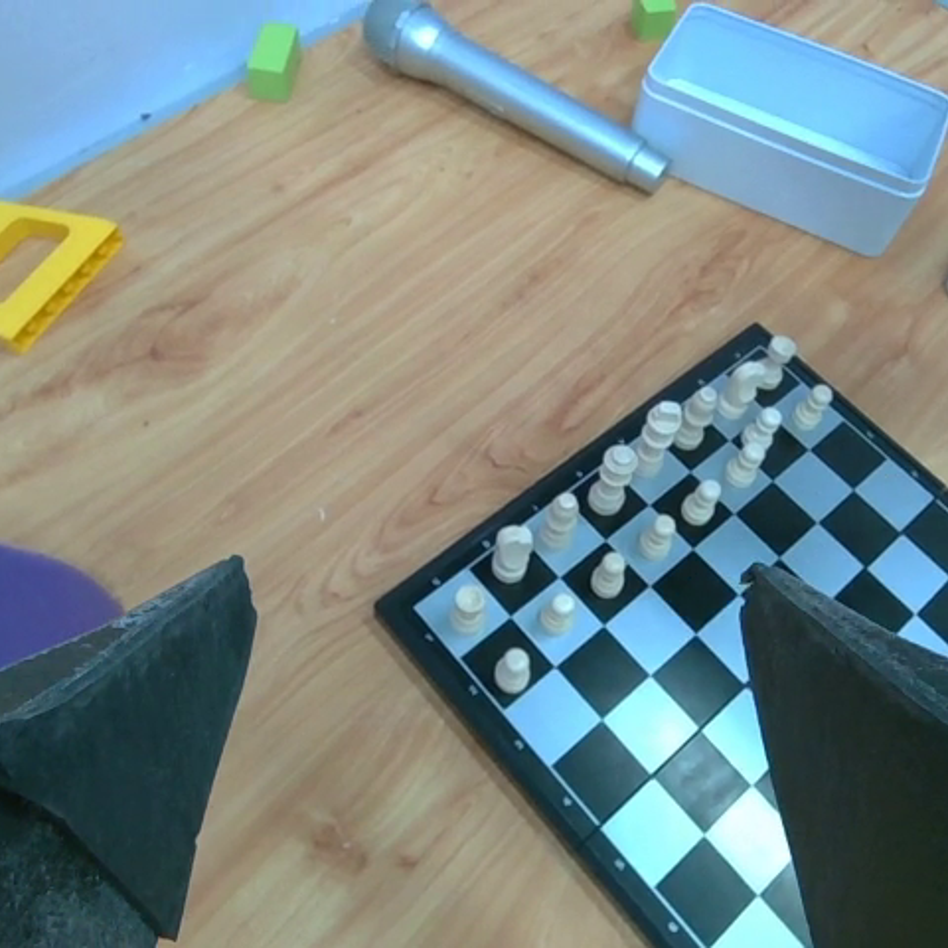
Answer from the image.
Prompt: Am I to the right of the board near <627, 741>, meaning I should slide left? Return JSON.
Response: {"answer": false}

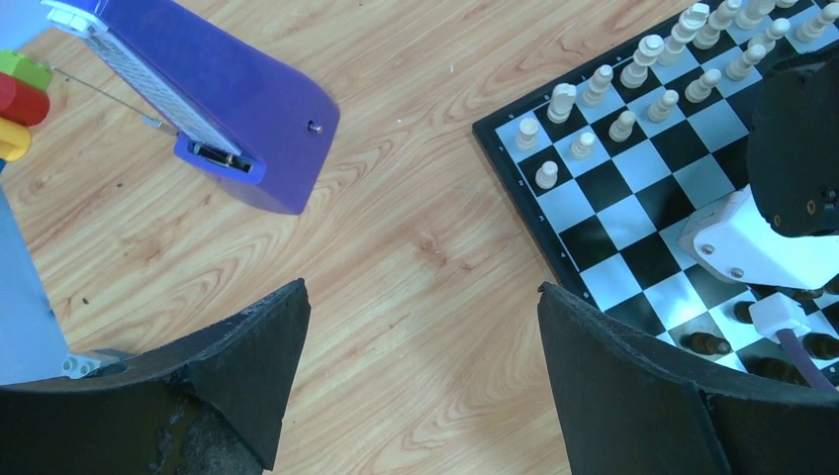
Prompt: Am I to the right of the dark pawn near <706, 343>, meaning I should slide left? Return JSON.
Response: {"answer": false}

